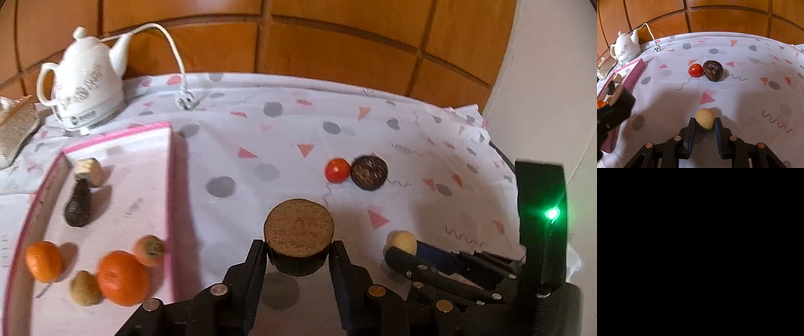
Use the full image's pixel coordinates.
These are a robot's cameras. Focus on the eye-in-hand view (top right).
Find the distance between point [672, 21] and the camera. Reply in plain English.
The scene depth at point [672, 21] is 38.2 cm.
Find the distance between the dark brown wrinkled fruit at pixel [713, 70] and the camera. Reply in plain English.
The scene depth at the dark brown wrinkled fruit at pixel [713, 70] is 16.9 cm.
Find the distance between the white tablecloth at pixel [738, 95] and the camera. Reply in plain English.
The scene depth at the white tablecloth at pixel [738, 95] is 15.5 cm.
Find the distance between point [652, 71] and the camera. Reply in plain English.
The scene depth at point [652, 71] is 24.4 cm.
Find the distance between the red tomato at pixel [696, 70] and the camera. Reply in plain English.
The scene depth at the red tomato at pixel [696, 70] is 19.2 cm.
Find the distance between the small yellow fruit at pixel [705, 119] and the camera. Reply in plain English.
The scene depth at the small yellow fruit at pixel [705, 119] is 10.6 cm.
